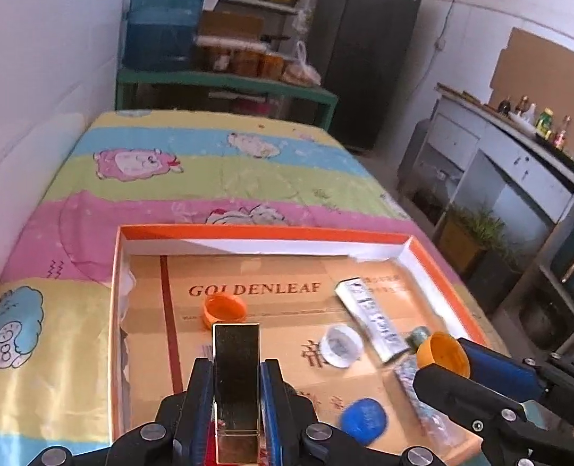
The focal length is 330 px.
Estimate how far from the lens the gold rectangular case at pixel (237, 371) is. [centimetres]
Roughly 11.1 centimetres.
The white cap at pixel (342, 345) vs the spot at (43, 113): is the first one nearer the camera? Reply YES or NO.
YES
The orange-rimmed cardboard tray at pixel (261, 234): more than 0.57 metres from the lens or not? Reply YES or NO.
NO
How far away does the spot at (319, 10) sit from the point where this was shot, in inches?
Looks like 76.6 inches.
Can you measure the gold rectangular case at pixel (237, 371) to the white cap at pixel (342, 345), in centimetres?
Roughly 12.6 centimetres.
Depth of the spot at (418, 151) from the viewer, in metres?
That's 1.721 metres.
